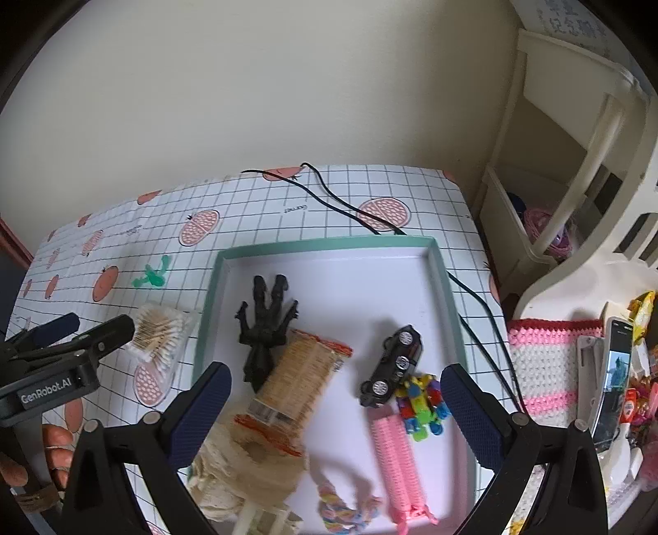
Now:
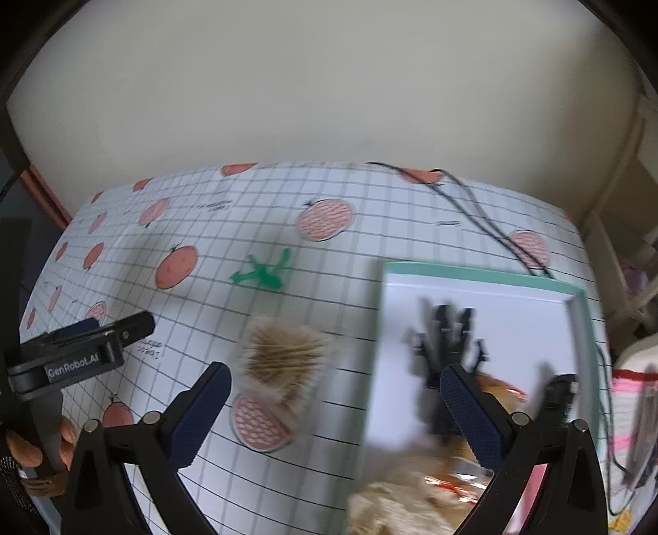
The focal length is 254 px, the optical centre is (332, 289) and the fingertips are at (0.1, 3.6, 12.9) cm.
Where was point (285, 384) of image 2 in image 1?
[153, 348]
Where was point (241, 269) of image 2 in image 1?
[142, 276]
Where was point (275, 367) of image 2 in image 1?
[148, 338]
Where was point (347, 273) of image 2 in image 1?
[206, 266]
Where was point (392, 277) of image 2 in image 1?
[226, 262]
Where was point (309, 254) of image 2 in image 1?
[183, 257]
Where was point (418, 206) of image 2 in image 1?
[272, 200]
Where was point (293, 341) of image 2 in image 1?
[160, 319]
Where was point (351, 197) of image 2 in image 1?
[221, 205]
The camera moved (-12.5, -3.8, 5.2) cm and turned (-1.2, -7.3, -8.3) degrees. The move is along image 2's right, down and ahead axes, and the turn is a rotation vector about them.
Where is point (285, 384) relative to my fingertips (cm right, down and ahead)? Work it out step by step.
Match in image 1: (153, 348)
Lens distortion: too large to triangulate
Depth by eye: about 18.1 cm
Right of the camera: about -3.6 cm
Down from the camera: about 7.2 cm
Offset = (right, down, depth) - fingertips = (-3.6, 7.2, 18.1) - (0.1, 3.6, 12.9) = (-3.7, 3.6, 5.2) cm
Is that point where the fingertips would close? no
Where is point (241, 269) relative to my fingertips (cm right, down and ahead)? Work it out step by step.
Match in image 1: (142, 276)
Lens distortion: too large to triangulate
Depth by eye: about 26.1 cm
Right of the camera: about -9.8 cm
Down from the camera: about -2.2 cm
Offset = (right, down, depth) - fingertips = (-9.8, -2.2, 26.1) - (0.1, 3.6, 12.9) = (-9.9, -5.8, 13.2) cm
Is that point where the fingertips would close? no
